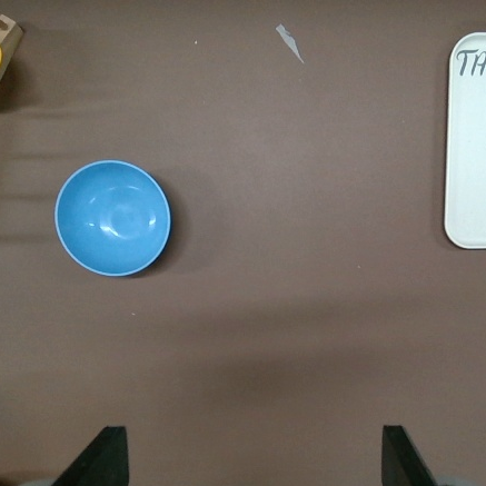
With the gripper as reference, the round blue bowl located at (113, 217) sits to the left.
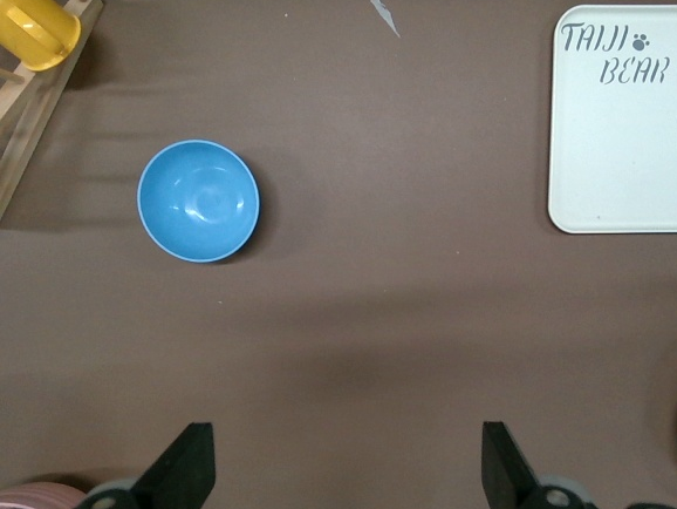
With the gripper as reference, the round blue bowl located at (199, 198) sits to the left.
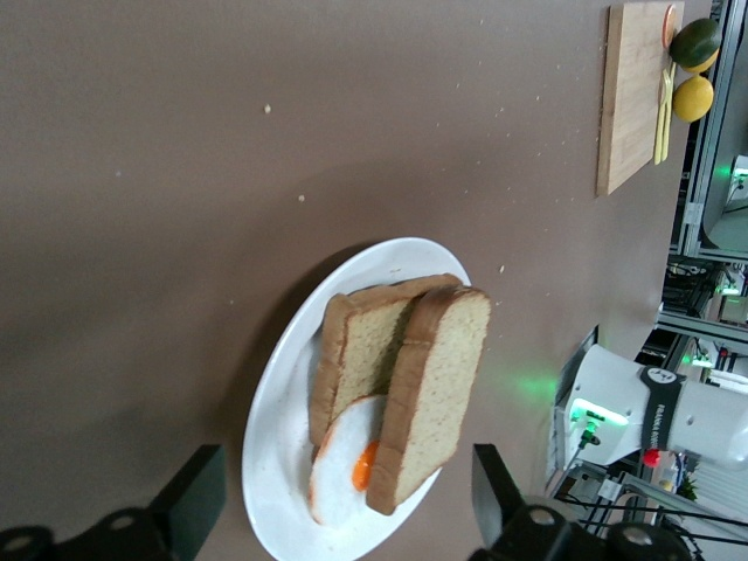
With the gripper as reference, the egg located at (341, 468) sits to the left.
